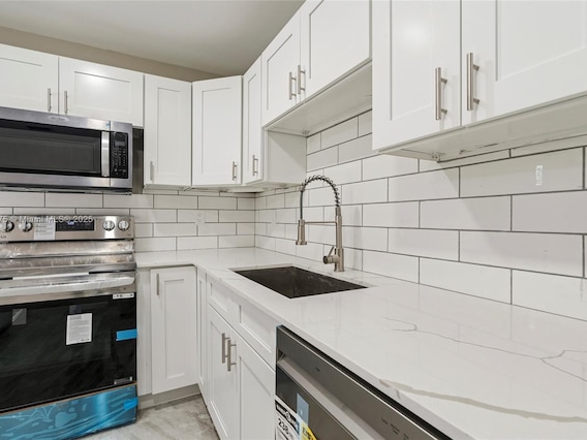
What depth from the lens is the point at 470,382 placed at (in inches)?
19.9

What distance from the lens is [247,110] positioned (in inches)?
80.0

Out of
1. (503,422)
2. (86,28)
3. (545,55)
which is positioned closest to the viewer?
(503,422)

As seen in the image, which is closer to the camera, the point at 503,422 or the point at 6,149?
the point at 503,422

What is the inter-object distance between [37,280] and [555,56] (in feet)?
6.99

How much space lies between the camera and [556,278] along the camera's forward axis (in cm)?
85

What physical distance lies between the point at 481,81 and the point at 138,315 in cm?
199

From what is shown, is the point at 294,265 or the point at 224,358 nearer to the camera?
the point at 224,358

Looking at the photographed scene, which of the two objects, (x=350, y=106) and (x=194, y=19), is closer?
(x=350, y=106)

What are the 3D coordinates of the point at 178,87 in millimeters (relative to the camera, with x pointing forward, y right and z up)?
(2193, -833, 960)

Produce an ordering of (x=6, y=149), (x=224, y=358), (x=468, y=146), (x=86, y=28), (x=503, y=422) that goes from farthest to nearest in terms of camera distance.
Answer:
(x=86, y=28), (x=6, y=149), (x=224, y=358), (x=468, y=146), (x=503, y=422)

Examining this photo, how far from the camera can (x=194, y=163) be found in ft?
7.31

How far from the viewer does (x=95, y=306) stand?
5.42ft

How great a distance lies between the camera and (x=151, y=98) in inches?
83.2

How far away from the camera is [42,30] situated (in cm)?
208

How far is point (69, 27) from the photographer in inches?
80.3

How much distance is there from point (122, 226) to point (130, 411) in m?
1.18

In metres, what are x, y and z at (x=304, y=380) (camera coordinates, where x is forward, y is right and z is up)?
(0.77, 0.03, -0.40)

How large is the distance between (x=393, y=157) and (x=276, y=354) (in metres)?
0.96

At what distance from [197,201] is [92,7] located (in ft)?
4.62

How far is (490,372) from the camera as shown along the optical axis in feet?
1.76

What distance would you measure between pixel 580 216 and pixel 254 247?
7.38 ft

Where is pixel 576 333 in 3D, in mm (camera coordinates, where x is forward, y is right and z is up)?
(730, 673, -270)
